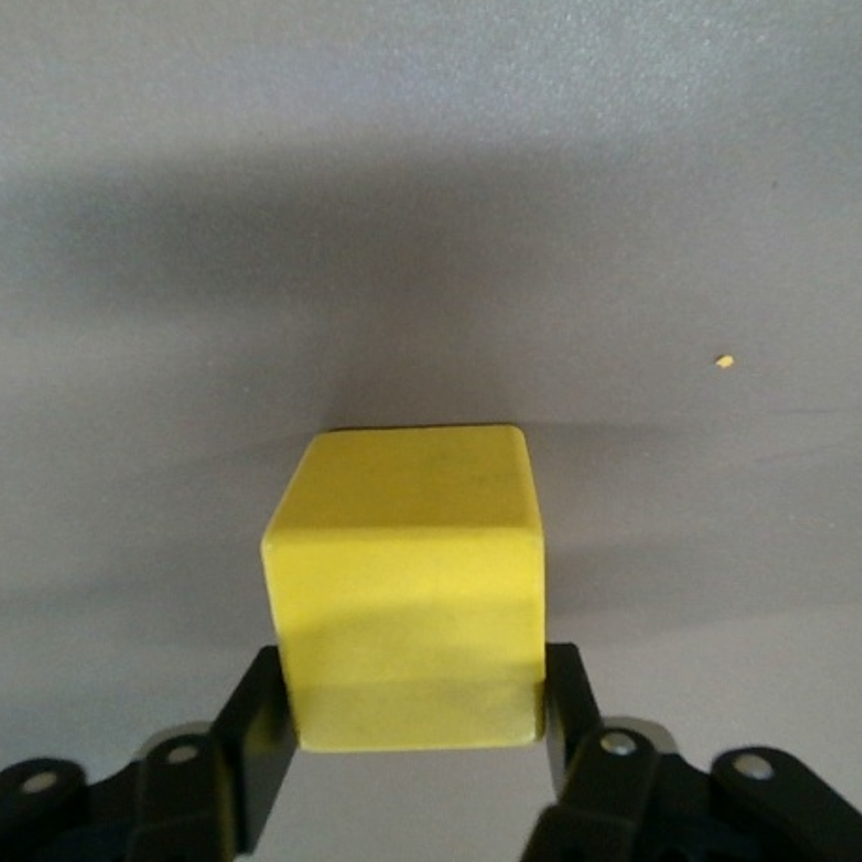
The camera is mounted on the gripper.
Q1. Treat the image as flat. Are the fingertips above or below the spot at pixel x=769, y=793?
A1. Above.

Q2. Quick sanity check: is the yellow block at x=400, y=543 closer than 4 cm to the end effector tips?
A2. No.

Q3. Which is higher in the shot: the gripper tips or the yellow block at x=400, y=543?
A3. The yellow block at x=400, y=543.

